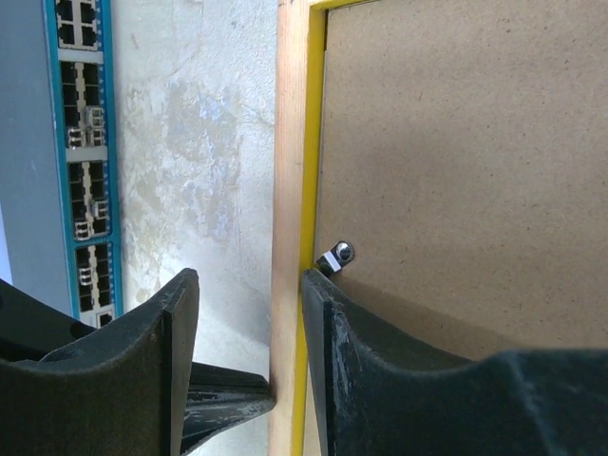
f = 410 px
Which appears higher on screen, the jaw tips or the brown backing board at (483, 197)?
The brown backing board at (483, 197)

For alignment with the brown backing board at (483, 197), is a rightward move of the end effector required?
Yes

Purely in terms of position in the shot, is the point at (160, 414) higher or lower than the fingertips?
Lower

